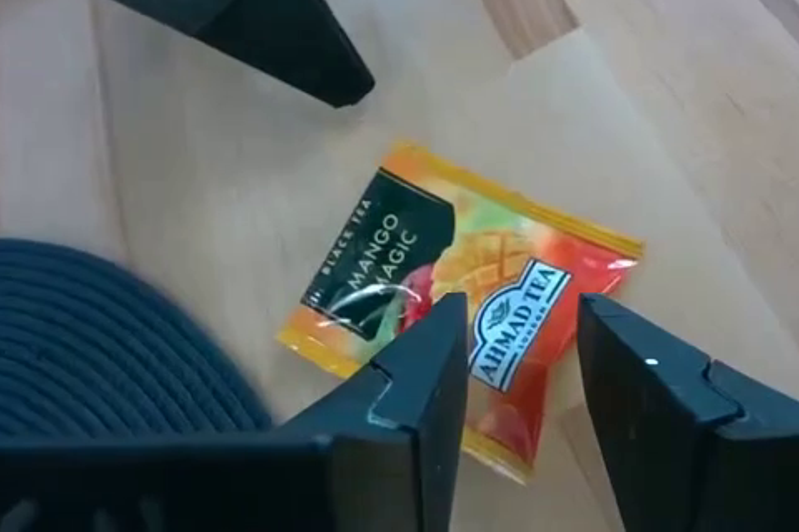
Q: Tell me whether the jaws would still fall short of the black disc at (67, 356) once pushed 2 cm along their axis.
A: Yes
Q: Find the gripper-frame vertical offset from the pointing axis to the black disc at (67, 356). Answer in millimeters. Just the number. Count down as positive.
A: 35
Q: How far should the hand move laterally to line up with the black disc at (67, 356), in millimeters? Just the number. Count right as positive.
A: -133
